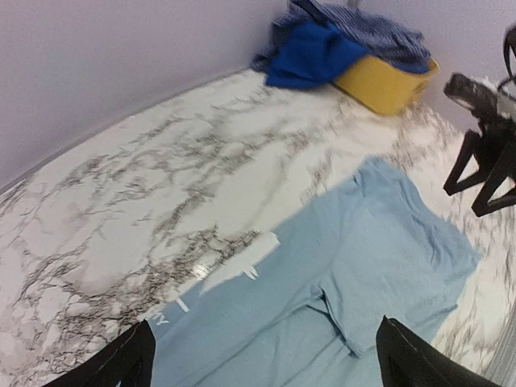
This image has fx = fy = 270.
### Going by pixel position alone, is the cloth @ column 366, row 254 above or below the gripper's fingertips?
Above.

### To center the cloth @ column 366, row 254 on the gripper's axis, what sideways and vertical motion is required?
13.0 cm right; 11.3 cm down.

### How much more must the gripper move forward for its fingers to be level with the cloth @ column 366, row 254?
Roughly 20.5 cm.

